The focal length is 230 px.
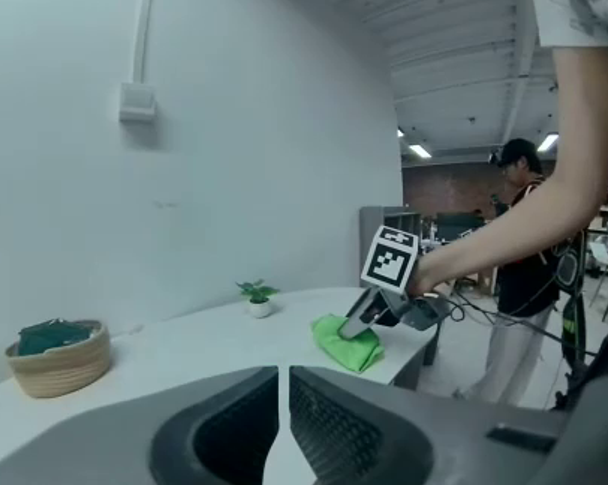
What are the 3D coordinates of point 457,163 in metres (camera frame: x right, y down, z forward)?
(3.627, -1.854, 4.727)

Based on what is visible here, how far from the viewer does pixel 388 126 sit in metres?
1.686

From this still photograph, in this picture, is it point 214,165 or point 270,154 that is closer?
point 214,165

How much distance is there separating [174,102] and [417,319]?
0.770 metres

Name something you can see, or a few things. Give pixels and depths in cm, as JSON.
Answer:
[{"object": "cloth", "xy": [345, 342], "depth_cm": 39.0}, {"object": "table", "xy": [187, 340], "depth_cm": 44.8}]

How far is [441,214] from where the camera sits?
3486 mm

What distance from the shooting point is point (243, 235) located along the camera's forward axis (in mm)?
719

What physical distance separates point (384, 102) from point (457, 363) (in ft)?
7.397

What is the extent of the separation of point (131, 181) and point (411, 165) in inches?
216.30

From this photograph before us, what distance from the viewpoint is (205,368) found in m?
0.359

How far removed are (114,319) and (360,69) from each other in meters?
1.884

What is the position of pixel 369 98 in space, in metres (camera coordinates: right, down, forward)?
(0.474, -1.016, 1.435)

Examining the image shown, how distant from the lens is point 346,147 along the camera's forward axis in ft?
3.920

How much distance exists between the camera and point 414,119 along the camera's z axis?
139.04 inches

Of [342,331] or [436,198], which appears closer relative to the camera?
[342,331]

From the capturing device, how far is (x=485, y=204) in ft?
14.848

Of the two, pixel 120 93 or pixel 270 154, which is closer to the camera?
pixel 120 93

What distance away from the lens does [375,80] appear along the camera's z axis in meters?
1.530
